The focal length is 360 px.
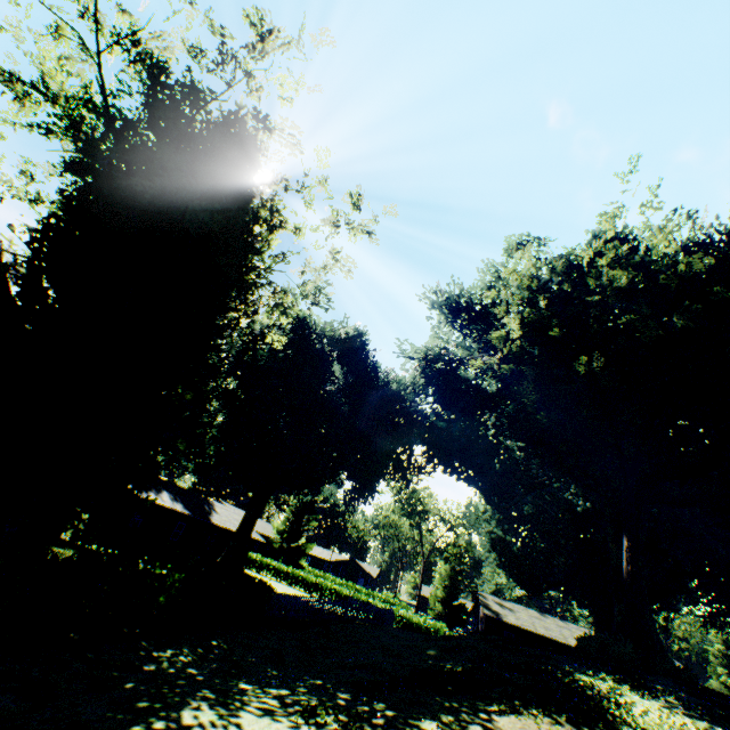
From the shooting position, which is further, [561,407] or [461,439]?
[461,439]

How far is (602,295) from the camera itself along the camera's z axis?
20859 mm

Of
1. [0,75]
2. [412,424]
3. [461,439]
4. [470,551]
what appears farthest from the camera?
[470,551]

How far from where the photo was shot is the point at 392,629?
25.8m

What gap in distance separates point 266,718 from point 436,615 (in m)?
65.1

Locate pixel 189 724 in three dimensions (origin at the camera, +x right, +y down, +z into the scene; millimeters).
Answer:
(-3264, 6709, 6805)

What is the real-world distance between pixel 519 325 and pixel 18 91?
26.7 metres

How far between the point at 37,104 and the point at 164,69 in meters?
8.52

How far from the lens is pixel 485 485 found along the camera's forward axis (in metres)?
27.0

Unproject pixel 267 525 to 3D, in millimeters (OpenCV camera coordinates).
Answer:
(-18670, 30679, 69875)

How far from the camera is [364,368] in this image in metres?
32.6

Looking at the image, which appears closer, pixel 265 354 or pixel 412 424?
pixel 412 424

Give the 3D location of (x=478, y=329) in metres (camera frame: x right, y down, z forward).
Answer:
(10.06, -3.18, 32.34)

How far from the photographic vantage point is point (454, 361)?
29.2 m

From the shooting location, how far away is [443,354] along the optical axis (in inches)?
1178

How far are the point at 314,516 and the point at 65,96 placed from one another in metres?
66.2

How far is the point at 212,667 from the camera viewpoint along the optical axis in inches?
434

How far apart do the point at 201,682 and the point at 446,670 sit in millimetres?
9126

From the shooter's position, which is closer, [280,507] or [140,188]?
[140,188]

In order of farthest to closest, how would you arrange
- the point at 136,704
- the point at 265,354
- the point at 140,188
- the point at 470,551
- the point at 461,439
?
the point at 470,551
the point at 265,354
the point at 461,439
the point at 140,188
the point at 136,704

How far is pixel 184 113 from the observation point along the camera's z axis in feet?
40.5

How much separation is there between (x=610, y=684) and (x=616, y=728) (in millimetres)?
4222

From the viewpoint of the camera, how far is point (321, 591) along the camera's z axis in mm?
44344
